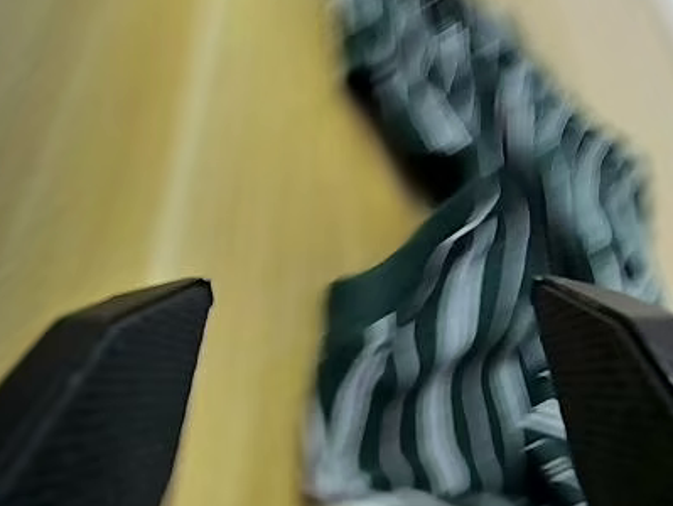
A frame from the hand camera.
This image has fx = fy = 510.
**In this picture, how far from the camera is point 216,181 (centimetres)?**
Somewhere near 16.4 cm.

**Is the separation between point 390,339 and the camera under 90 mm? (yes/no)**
No.

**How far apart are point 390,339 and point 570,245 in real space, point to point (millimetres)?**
Estimated: 121 mm.

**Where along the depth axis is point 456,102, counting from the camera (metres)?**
Looks like 0.250 m.

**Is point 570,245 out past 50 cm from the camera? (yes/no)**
No.

